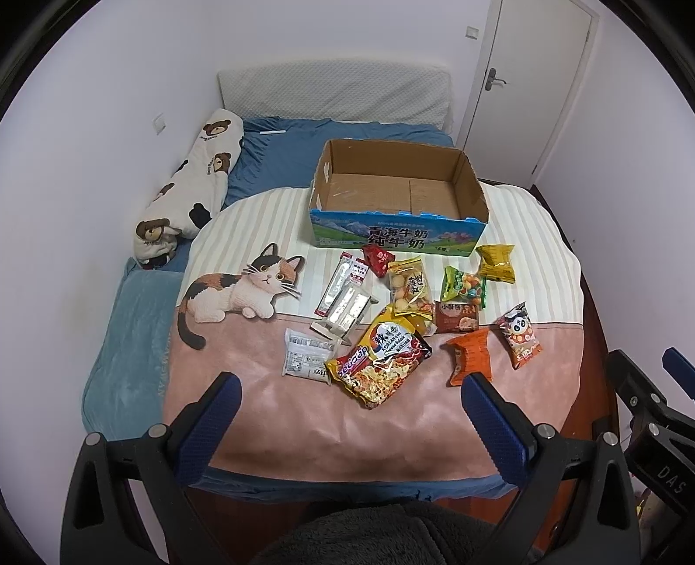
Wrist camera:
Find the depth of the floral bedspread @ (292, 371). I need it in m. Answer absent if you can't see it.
absent
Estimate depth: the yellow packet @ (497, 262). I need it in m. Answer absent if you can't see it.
about 0.455 meters
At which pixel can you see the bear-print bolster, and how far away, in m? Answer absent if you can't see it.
(190, 185), 0.983 meters
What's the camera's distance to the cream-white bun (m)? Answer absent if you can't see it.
absent
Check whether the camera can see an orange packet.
yes
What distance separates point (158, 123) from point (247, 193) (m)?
about 0.590 meters
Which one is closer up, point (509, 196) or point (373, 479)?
point (373, 479)
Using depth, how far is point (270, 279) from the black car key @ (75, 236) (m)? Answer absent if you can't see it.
absent
